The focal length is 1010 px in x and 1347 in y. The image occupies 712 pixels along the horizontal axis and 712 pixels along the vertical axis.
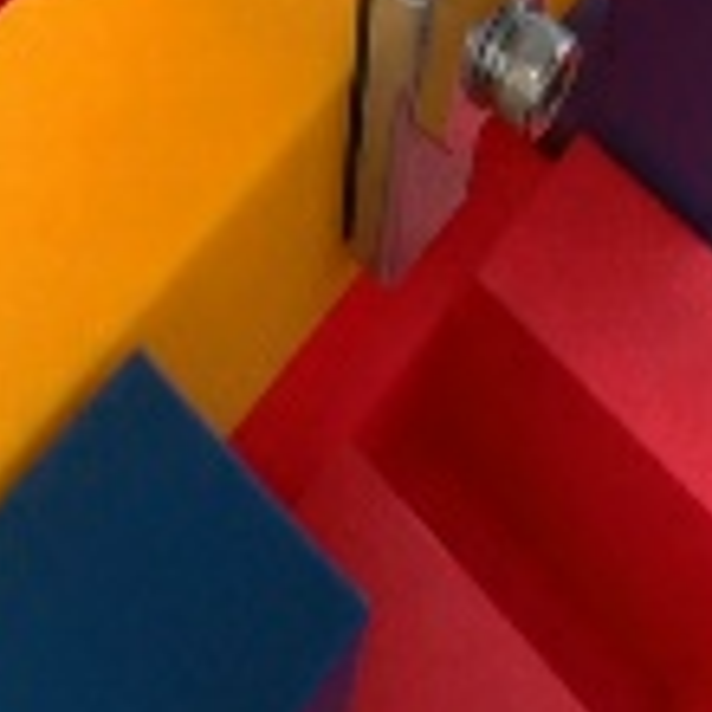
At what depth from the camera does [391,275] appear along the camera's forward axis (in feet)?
0.440

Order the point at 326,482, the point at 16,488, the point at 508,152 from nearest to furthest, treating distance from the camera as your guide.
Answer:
the point at 16,488
the point at 326,482
the point at 508,152

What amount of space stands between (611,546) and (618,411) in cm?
2.8

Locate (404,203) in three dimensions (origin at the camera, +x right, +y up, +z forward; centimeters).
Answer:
(0.6, 1.4, 12.6)

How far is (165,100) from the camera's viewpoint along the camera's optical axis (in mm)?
113

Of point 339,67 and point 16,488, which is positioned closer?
point 16,488

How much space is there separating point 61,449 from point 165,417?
0.010 meters

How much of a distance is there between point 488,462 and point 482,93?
0.104 meters

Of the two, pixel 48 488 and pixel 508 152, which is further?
pixel 508 152

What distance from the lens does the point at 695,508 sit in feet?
0.563

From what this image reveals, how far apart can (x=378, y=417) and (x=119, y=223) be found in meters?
0.091

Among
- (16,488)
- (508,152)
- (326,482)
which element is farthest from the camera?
(508,152)

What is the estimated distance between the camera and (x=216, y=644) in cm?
9.0

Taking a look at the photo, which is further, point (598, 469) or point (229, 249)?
point (598, 469)

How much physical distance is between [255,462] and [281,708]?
0.284 ft

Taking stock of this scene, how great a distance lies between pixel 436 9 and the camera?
106 millimetres

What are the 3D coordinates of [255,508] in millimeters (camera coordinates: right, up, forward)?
(-9, -11, 94)

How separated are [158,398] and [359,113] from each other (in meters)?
0.039

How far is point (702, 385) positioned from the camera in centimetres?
17.8

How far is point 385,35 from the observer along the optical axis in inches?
4.30

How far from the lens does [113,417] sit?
3.83 inches

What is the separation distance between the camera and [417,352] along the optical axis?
7.42 inches

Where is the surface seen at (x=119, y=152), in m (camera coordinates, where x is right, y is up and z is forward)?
(-0.026, 0.017, 0.110)
